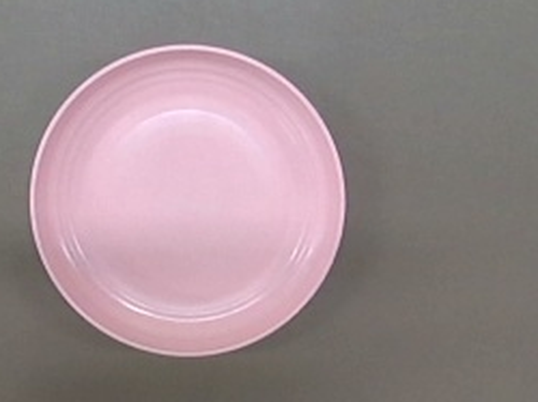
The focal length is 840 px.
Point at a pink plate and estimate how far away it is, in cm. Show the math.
Position in the image: (188, 179)
Opposite edges: (31, 201), (343, 201)
Apparent size = 343 - 31 = 312 px
True size ≈ 19.8 cm
Distance = focal length × true size / apparent size = 840 × 19.8 / 312 = 53.3 cm
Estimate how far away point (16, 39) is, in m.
0.519
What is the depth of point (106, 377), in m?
0.584
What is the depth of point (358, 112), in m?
0.536
